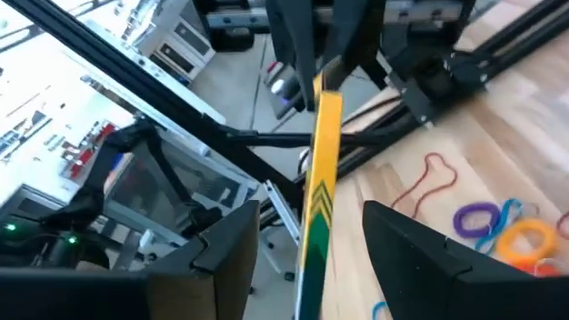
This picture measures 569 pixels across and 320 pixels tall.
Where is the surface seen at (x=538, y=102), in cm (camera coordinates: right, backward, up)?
(35.1, -40.5, 8.0)

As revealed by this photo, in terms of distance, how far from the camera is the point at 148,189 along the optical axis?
4.989 ft

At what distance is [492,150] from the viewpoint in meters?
0.413

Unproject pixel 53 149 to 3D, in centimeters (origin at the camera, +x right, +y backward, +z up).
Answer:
(-332.0, -418.9, 15.0)

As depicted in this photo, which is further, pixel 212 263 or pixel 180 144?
pixel 180 144

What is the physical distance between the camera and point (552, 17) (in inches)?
17.68

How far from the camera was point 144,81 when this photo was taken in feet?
1.604

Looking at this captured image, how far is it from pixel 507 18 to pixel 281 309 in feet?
5.187

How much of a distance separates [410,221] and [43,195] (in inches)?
211.62

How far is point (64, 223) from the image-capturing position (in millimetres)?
526

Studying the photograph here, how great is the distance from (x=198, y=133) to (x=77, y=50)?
0.220 metres

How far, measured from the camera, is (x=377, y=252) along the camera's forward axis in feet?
0.303

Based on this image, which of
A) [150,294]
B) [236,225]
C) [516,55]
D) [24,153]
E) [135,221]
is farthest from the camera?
[24,153]

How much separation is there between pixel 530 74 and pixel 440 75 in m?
0.120

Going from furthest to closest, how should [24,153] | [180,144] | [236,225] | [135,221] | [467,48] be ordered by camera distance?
[24,153] > [180,144] > [135,221] > [467,48] > [236,225]

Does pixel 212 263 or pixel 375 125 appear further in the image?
pixel 375 125

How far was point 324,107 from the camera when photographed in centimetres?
10.0

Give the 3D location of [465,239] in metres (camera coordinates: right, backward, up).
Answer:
(0.230, -0.373, -0.101)

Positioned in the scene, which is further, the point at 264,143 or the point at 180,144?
the point at 180,144

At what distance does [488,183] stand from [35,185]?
534.6 centimetres

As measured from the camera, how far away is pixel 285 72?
1.010 metres

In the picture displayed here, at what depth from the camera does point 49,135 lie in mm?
4111

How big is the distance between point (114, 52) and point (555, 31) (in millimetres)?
676
